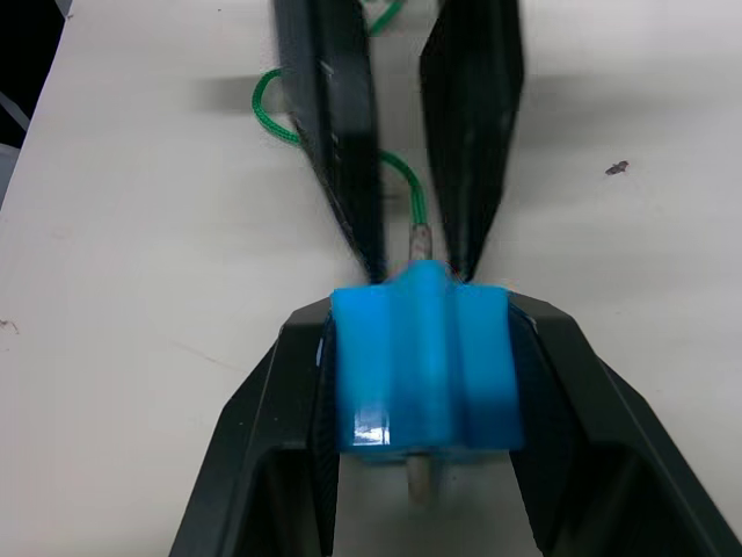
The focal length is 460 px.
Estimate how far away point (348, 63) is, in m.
0.08
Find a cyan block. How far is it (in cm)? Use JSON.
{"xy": [422, 366], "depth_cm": 7.0}
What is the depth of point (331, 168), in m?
0.08
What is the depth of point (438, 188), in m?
0.10
